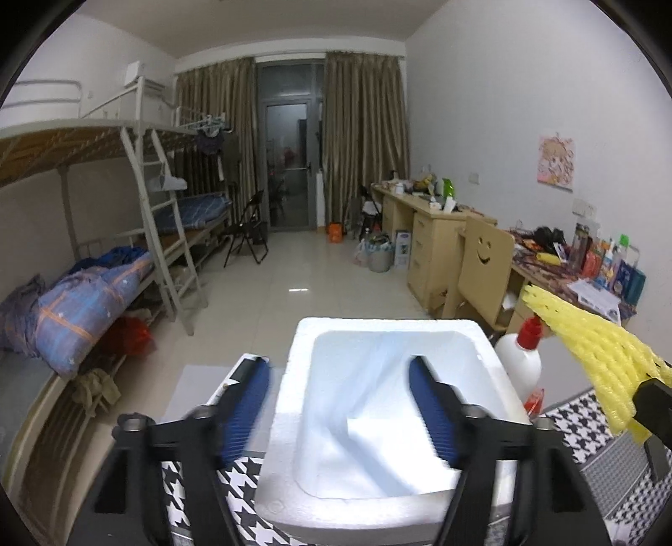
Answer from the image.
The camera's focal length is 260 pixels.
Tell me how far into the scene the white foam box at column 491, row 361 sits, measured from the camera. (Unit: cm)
18.2 centimeters
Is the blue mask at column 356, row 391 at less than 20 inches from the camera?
Yes
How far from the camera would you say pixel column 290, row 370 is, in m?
0.181 meters
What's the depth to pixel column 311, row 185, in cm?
348.3 centimeters
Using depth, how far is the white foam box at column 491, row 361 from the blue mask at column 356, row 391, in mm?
138 millimeters
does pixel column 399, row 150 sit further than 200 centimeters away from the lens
Yes
